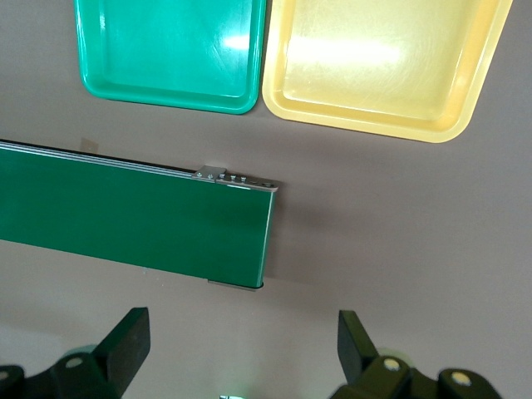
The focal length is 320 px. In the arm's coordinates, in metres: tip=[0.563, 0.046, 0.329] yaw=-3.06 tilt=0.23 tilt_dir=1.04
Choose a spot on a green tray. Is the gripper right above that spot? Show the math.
Green tray: pixel (174, 53)
Spot straight below the gripper: (288, 173)
Offset right in the image ≈ -0.157 m
Offset up in the image ≈ 0.169 m
Image right, in the arm's axes = (cos(yaw), sin(yaw)) = (cos(-3.06), sin(-3.06)) = (-0.997, -0.082)
Image up, in the arm's axes = (-sin(yaw), cos(yaw)) = (0.082, -0.997)
Move = offset right × image right + offset up × image up = -0.157 × (-0.997, -0.082) + 0.169 × (0.082, -0.997) = (0.170, -0.156) m
Target = tip + move = (0.563, 0.046) + (0.170, -0.156) = (0.733, -0.110) m
Distance to move = √(0.170² + (-0.156)²) = 0.231 m
Lined up (within 0.02 m)? 0.231 ≥ 0.02, so no
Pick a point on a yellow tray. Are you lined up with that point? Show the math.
Yellow tray: pixel (396, 68)
Spot straight below the gripper: (288, 173)
Offset right in the image ≈ 0.140 m
Offset up in the image ≈ 0.142 m
Image right, in the arm's axes = (cos(yaw), sin(yaw)) = (cos(-3.06), sin(-3.06)) = (-0.997, -0.082)
Image up, in the arm's axes = (-sin(yaw), cos(yaw)) = (0.082, -0.997)
Move = offset right × image right + offset up × image up = 0.140 × (-0.997, -0.082) + 0.142 × (0.082, -0.997) = (-0.128, -0.153) m
Target = tip + move = (0.563, 0.046) + (-0.128, -0.153) = (0.435, -0.107) m
Distance to move = √((-0.128)² + (-0.153)²) = 0.199 m
Lined up (within 0.02 m)? 0.199 ≥ 0.02, so no
